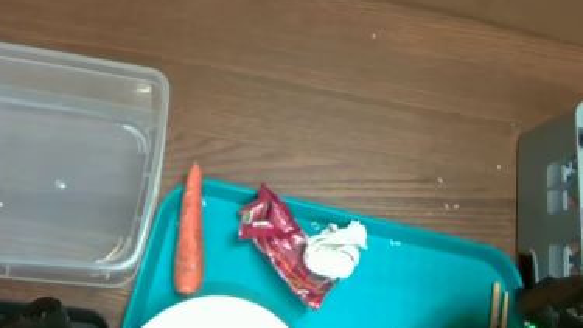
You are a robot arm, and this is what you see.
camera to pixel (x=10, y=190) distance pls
19.9 in
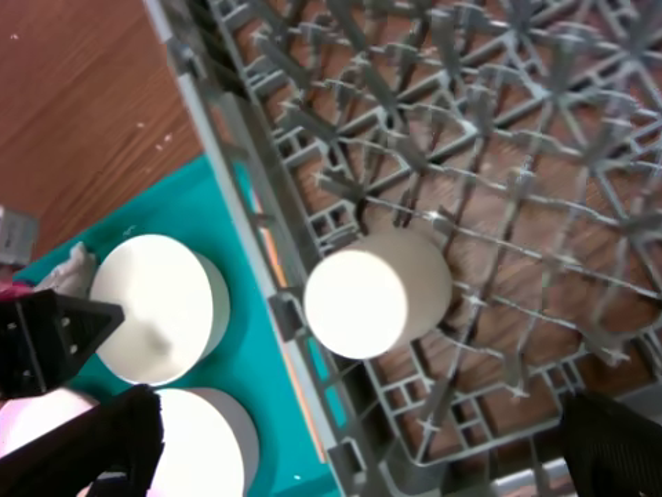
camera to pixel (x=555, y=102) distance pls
11.7 in
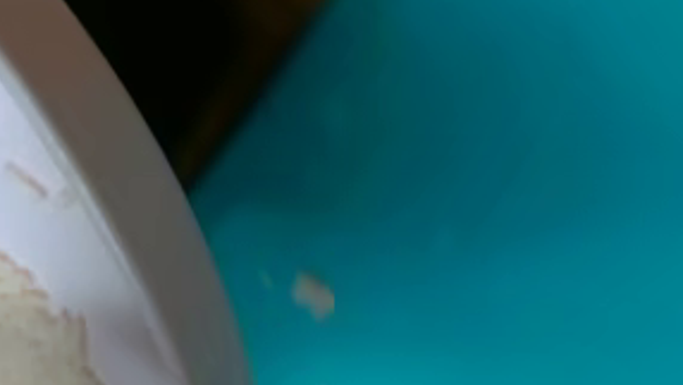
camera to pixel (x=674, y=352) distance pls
10.0 in
